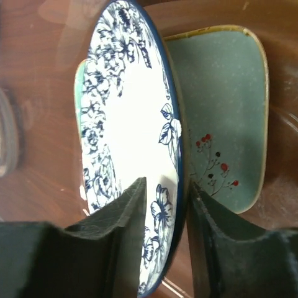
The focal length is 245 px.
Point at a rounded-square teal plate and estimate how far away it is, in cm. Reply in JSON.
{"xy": [227, 93], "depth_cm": 17.8}
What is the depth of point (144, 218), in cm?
12.7
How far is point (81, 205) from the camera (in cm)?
38.8
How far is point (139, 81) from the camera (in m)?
0.163
